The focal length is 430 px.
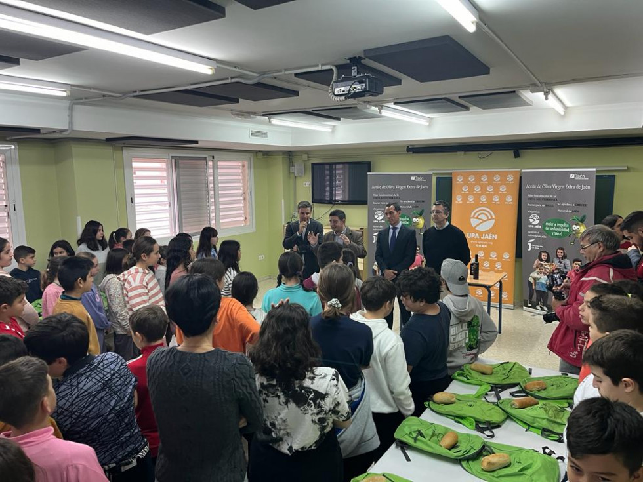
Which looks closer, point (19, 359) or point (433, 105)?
point (19, 359)

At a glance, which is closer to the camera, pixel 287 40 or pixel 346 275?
pixel 346 275

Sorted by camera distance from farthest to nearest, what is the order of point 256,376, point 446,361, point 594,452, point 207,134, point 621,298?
point 207,134 → point 446,361 → point 621,298 → point 256,376 → point 594,452

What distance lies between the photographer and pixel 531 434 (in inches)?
79.0

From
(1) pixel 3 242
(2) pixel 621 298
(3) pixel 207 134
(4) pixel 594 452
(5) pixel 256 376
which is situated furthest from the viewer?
(3) pixel 207 134

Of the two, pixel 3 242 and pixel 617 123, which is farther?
pixel 617 123

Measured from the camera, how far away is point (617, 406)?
127cm

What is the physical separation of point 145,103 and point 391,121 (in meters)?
3.53

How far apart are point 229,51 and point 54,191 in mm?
4062

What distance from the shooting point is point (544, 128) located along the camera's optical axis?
572cm

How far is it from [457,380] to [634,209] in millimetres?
5326

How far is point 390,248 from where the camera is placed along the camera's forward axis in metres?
4.93

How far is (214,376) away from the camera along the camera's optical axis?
4.95 feet

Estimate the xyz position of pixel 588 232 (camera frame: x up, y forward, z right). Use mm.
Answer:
(59, 2971, 1830)

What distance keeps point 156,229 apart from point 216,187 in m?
1.47

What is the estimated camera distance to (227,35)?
8.68ft

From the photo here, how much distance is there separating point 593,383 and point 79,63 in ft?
12.3

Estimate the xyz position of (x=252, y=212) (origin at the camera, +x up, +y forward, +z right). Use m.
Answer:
(0.57, 8.75, -1.40)

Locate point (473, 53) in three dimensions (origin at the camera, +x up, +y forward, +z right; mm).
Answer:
(1342, 3098, 1087)

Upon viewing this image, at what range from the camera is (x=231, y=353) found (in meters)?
1.56

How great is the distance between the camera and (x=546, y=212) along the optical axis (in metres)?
6.53

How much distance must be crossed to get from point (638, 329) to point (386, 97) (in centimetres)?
343

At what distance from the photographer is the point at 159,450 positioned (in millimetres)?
1695
